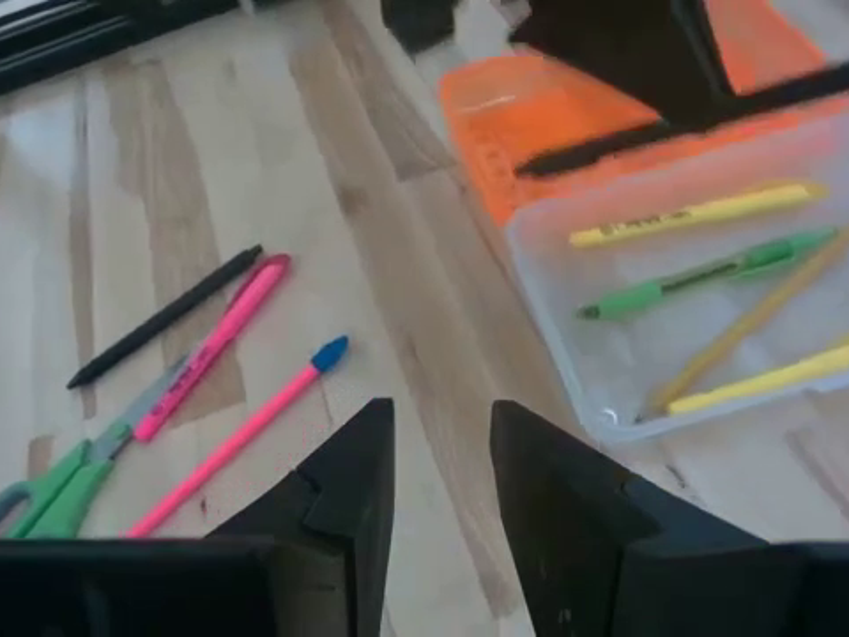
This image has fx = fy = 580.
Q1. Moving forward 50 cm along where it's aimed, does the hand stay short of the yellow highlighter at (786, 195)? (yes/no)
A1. no

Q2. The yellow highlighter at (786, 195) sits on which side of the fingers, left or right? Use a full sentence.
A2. Aligning the TCP with the yellow highlighter at (786, 195) requires a shift to the right.

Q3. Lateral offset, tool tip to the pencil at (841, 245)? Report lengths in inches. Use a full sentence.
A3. In the left-right direction, the pencil at (841, 245) is displaced from the claw by 8.9 in right.

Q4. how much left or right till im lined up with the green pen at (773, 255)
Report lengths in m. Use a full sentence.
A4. Lining my fingers up with the green pen at (773, 255) takes a sideways move of 0.189 m right.

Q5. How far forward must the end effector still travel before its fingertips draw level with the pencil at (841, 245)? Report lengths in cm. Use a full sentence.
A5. Projected onto the approach axis, the distance from the fingertips to the pencil at (841, 245) comes to 20.1 cm.

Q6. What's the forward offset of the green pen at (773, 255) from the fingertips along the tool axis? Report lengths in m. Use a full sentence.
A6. Along the gripper's pointing direction, the green pen at (773, 255) lies ahead of the fingertips by 0.197 m.

